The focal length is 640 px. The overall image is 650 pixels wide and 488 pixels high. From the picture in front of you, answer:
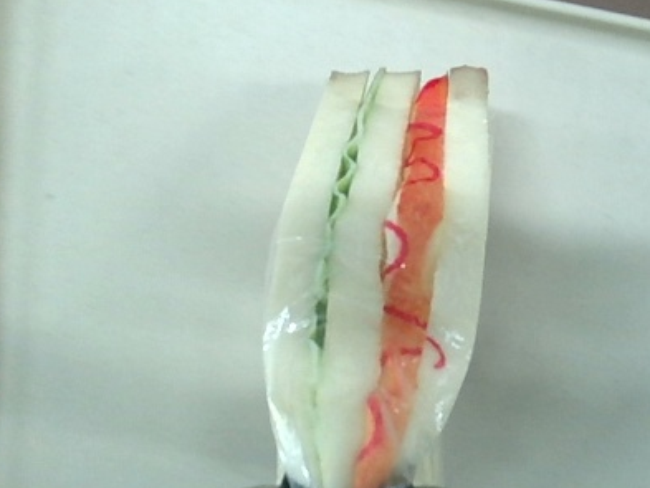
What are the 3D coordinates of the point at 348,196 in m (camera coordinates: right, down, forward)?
(0.005, -0.011, 0.144)

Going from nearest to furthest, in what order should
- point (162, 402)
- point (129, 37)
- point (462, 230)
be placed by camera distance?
point (462, 230) < point (129, 37) < point (162, 402)

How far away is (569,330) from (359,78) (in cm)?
13.3

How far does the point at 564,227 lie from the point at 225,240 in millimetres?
126

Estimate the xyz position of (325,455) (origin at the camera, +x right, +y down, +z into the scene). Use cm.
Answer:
(0.0, 4.1, 12.5)

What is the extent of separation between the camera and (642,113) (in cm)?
21.9

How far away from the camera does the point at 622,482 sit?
0.808 feet

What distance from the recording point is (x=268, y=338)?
0.14 m

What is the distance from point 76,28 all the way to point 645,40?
7.88 inches

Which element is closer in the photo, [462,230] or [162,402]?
[462,230]

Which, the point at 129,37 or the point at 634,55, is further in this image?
the point at 129,37

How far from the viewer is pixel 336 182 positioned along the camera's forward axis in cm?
14.6

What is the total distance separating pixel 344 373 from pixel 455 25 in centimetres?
14.4

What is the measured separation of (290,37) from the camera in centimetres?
22.9

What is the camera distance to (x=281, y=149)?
0.24m

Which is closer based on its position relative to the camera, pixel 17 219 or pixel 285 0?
pixel 285 0

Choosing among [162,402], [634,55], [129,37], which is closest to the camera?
[634,55]

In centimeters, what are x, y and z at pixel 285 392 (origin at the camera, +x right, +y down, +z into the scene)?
(-0.8, 3.0, 13.3)

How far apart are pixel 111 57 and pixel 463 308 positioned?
0.17 meters

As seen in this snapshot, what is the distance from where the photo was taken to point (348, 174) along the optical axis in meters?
0.15

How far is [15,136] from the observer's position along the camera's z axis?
24.8 centimetres

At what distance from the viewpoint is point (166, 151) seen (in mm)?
242

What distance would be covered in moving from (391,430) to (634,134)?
15.7 cm
